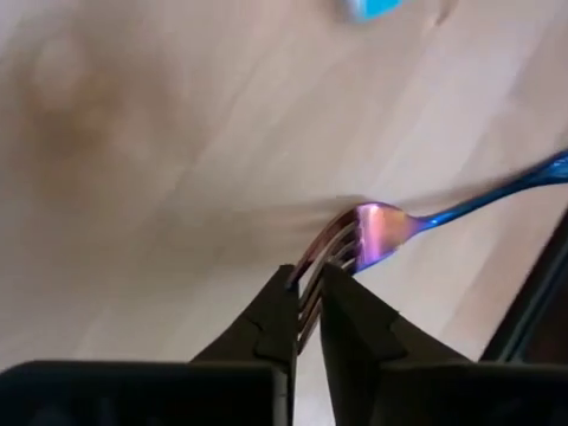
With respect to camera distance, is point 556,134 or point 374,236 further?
point 556,134

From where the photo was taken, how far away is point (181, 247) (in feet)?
0.312

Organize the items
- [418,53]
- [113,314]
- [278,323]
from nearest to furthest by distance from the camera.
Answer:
[278,323], [113,314], [418,53]

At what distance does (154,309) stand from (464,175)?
118 mm

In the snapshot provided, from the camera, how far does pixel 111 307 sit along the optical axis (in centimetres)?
9.0

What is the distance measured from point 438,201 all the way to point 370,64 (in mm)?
58

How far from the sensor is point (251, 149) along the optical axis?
99mm

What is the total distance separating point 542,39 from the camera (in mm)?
152

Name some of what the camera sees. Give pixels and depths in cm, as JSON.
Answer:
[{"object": "blue handle", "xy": [535, 175], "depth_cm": 17.3}]

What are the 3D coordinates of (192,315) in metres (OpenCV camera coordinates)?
(-0.025, 0.028, 0.101)

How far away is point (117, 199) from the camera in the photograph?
0.279ft

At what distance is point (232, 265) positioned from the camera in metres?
0.104

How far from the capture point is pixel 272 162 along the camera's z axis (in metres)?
0.103

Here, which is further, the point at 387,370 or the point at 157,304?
the point at 157,304

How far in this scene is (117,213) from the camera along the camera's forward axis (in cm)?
8.6

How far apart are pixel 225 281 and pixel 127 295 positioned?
0.085ft

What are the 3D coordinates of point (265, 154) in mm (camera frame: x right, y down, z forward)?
(-5, -15, 101)

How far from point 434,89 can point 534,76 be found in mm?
56
